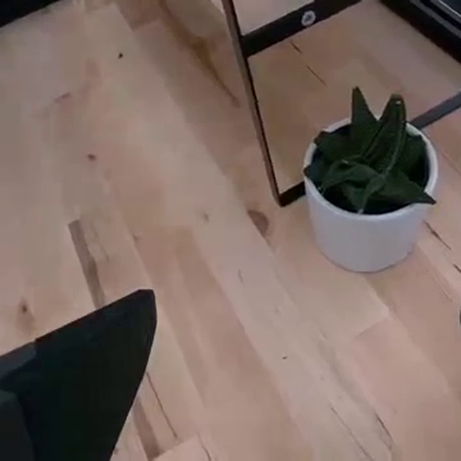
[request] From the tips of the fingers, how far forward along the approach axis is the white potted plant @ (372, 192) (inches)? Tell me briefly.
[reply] Something like 4.5 inches.
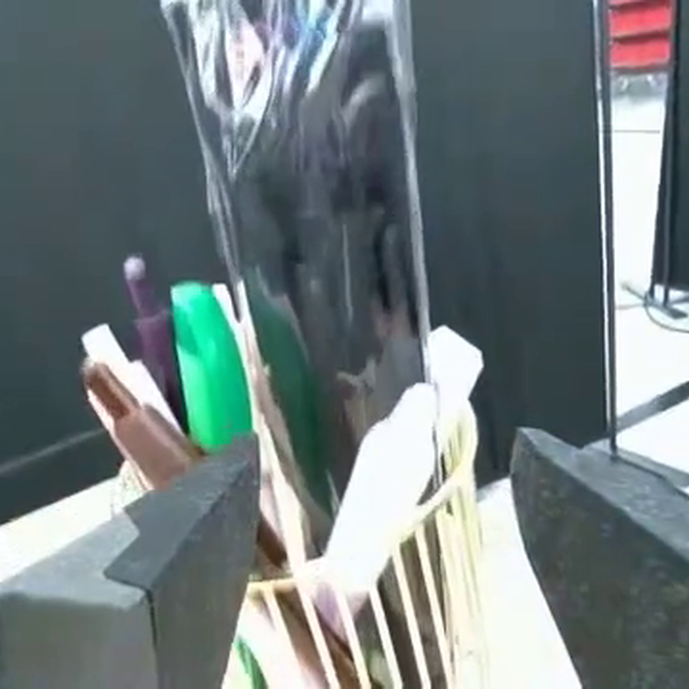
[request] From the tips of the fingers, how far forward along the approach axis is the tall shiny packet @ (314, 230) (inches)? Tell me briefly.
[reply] Something like 0.7 inches.
